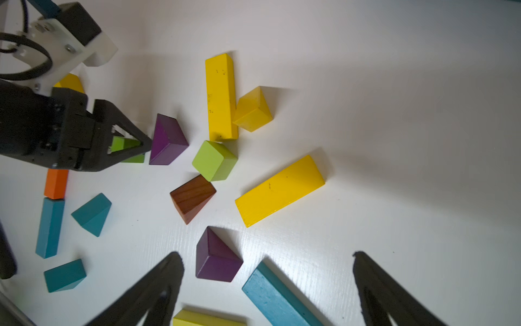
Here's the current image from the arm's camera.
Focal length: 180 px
How would you describe where the green cube at (214,162) is, relative to the fingers, on all three gripper axes?
0.052 meters left, 0.003 meters up, 0.102 meters forward
What is the forward (approach-axis) distance from the jaw tips to the orange bar at (57,175)?
0.192 meters
what sideways move puts the gripper in line with the orange bar at (57,175)?
0.344 meters left
Could you tell me how far to the left or right the yellow block at (299,179) is from the fingers?
0.032 meters right
How far is the yellow block at (299,179) in front of your fingers, counting only the gripper's forward direction?
0.085 meters
